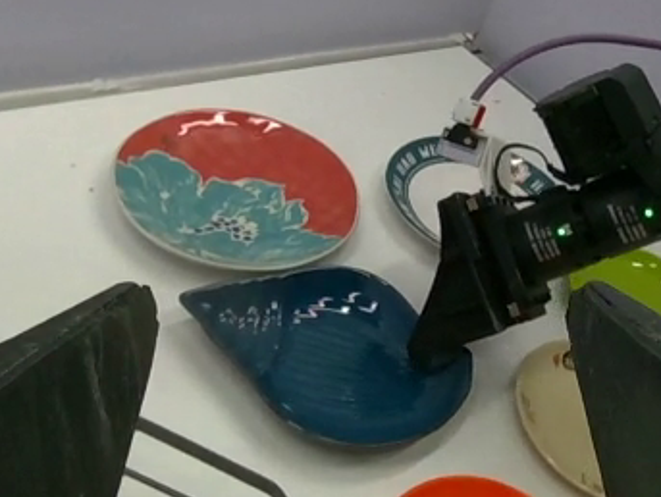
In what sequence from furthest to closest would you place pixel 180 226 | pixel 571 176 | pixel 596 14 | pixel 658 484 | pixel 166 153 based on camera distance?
1. pixel 596 14
2. pixel 166 153
3. pixel 180 226
4. pixel 571 176
5. pixel 658 484

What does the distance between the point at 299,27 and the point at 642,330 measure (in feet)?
2.703

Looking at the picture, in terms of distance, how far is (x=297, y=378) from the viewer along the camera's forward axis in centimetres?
51.9

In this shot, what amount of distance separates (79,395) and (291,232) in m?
0.537

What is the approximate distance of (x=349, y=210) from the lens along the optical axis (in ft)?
2.223

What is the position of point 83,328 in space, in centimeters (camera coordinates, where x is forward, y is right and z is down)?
(11.9, -3.8, 1.2)

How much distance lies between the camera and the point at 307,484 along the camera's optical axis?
493 mm

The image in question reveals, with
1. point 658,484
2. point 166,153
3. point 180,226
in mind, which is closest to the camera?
point 658,484

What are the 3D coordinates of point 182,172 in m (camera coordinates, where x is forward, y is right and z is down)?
(0.677, -0.130, -0.068)

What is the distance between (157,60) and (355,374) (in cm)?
43.8

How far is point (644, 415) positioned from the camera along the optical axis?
0.108m

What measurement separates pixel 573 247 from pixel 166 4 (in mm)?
491

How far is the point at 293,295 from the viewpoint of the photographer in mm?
578

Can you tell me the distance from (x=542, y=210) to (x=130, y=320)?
1.313 ft

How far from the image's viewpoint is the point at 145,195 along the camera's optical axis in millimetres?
638

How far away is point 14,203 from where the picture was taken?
2.034 feet

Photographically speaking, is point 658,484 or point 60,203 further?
point 60,203

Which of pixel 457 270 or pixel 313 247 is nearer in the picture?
pixel 457 270

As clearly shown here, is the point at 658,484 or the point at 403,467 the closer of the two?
the point at 658,484

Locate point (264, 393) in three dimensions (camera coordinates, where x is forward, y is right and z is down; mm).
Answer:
(505, -42, 95)

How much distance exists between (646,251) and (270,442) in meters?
0.468

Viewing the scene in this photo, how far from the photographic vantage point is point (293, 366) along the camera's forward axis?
1.725 feet

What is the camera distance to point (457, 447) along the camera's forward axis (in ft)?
1.766
